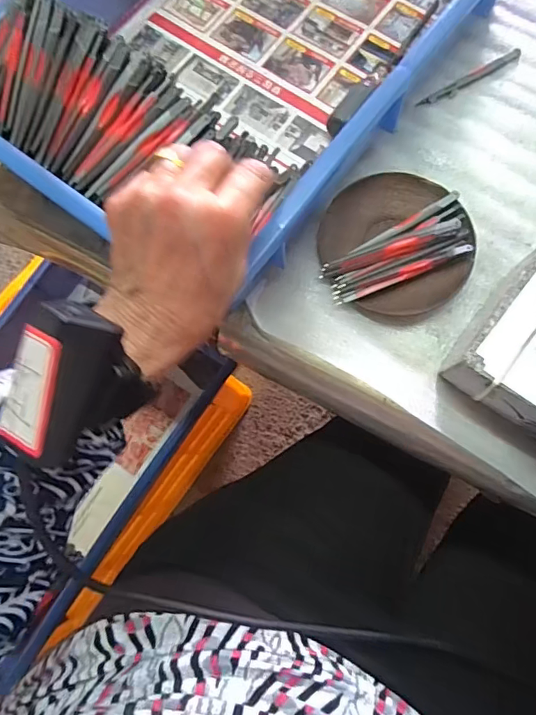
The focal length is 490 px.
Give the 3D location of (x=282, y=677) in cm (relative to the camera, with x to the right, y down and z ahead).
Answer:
(1.0, 18.0, 28.9)

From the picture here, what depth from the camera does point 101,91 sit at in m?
0.34

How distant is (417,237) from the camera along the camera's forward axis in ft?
1.14

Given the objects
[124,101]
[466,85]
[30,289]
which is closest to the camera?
[124,101]

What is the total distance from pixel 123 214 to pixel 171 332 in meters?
0.06

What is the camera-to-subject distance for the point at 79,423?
226 mm

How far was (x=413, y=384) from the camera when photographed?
34.2 centimetres

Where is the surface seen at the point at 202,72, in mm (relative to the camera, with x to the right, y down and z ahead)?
(-56, -254, 418)

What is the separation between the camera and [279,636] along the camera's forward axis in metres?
0.33

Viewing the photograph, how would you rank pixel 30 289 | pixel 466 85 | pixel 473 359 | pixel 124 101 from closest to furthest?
pixel 473 359 < pixel 124 101 < pixel 466 85 < pixel 30 289

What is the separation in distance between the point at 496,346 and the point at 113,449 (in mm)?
234

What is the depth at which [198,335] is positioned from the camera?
25.9 centimetres

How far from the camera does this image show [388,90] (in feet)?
1.04

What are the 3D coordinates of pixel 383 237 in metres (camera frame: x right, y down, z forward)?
(0.089, -0.094, 0.359)

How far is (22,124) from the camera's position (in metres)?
0.35

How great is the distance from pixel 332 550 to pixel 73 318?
30.0 cm

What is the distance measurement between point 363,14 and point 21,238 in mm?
371

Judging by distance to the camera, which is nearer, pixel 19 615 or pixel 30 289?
pixel 19 615

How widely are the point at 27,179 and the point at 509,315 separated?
33.0 centimetres

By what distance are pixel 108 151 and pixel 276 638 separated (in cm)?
34.7

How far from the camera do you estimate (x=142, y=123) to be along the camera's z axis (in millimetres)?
341

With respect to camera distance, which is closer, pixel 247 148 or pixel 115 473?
pixel 247 148

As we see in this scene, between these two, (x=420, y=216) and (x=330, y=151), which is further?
(x=420, y=216)
